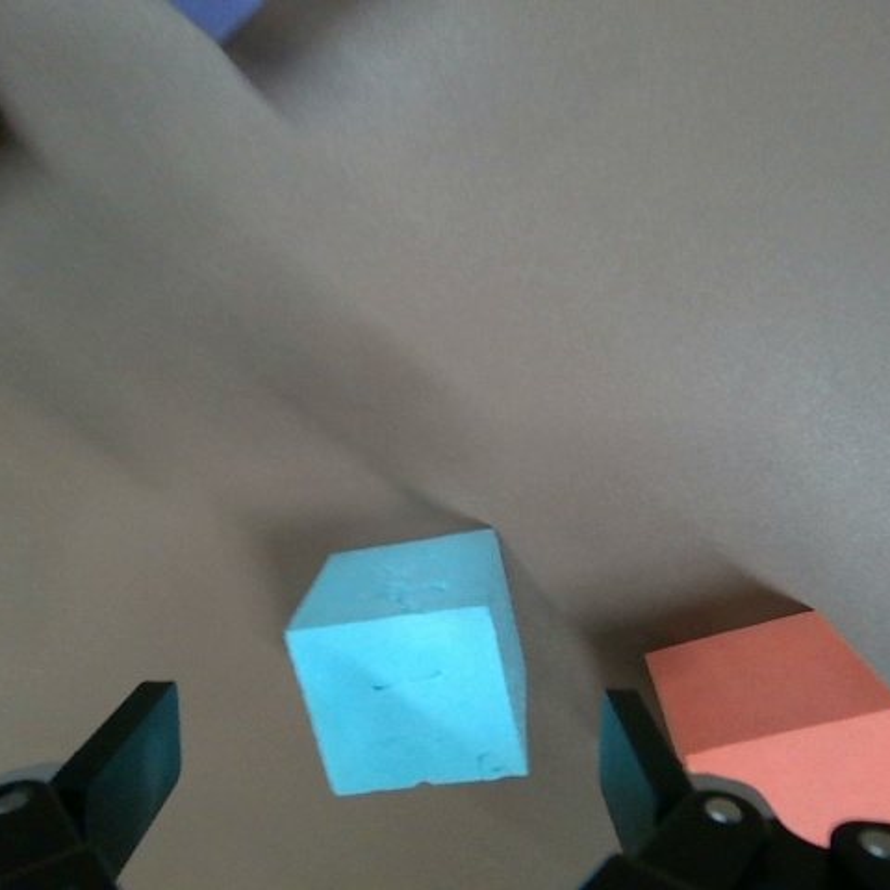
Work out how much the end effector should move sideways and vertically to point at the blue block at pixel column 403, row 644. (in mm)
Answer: right 1; up 3
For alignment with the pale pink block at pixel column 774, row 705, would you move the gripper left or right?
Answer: right
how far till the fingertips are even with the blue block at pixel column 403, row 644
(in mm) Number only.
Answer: 44
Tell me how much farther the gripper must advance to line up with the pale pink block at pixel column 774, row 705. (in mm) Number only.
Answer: 50
